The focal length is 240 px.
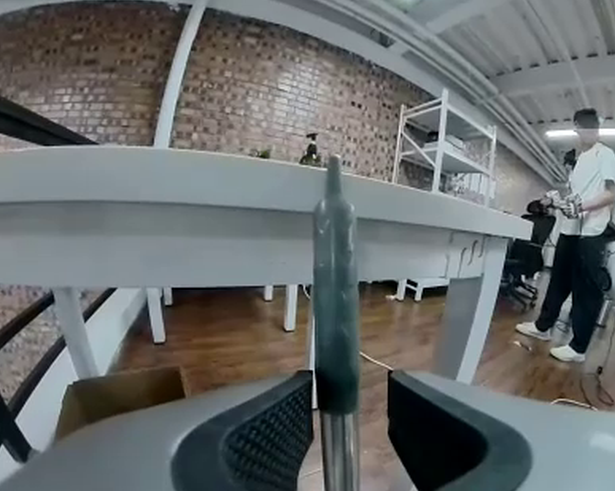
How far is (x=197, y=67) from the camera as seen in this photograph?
4.423ft

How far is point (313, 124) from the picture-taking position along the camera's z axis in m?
1.723

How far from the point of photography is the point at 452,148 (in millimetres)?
1656

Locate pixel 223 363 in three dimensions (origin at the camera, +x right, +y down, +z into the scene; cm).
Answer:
(-34.2, 45.8, 87.8)

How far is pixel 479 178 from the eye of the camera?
2687 mm

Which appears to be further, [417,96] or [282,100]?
[417,96]

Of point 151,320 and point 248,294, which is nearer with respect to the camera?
point 151,320

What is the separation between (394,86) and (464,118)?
702 mm

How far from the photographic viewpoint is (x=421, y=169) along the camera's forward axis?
2195mm

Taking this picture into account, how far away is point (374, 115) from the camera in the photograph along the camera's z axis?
1898 mm

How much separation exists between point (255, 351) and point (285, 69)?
71.81 inches

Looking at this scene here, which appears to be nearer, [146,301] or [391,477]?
[391,477]

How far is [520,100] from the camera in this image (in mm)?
2298

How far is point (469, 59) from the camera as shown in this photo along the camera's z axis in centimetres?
193.2

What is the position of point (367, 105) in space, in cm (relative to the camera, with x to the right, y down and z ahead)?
(48.3, -119.8, 186.1)

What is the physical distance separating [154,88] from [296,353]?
5.777 feet

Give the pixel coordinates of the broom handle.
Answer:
(334,274)

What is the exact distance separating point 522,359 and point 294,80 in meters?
2.406
